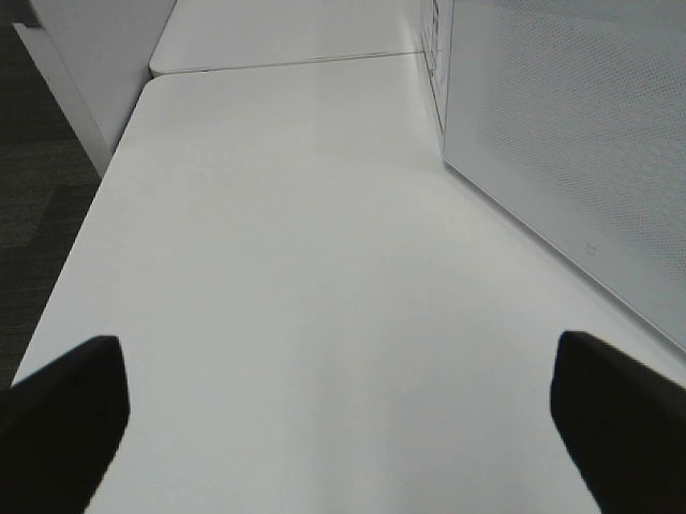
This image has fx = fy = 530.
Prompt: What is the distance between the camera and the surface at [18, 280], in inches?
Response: 55.1 inches

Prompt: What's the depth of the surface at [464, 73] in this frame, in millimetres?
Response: 446 millimetres

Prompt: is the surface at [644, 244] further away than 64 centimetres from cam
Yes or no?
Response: No

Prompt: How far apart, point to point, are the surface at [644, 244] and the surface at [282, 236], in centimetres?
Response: 29.0 centimetres

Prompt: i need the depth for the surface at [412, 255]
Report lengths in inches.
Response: 18.1 inches

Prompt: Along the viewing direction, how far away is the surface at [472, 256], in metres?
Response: 0.452 metres

